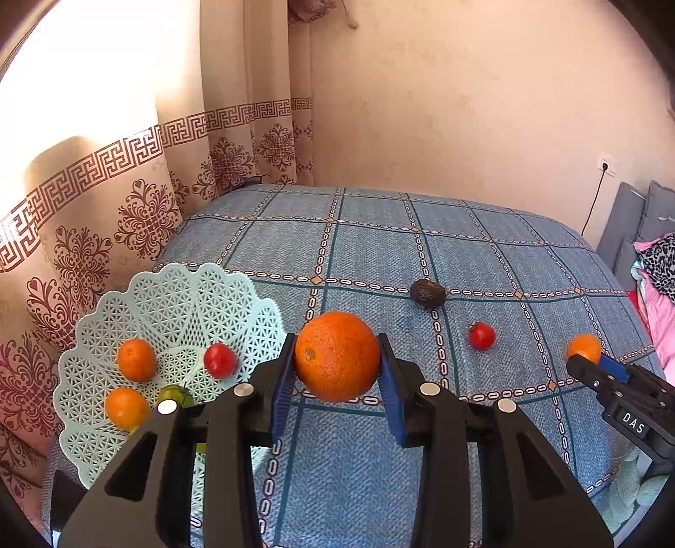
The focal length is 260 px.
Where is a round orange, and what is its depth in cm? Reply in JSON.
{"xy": [336, 347], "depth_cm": 10.3}
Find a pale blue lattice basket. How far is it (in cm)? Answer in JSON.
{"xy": [181, 311], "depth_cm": 21.5}
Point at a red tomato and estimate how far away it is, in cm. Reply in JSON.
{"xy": [219, 358], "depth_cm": 17.8}
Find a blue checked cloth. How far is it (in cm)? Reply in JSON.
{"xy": [336, 482], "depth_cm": 13.4}
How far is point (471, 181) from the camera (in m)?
0.963
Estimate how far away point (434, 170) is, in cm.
97.3
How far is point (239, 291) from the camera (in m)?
0.207
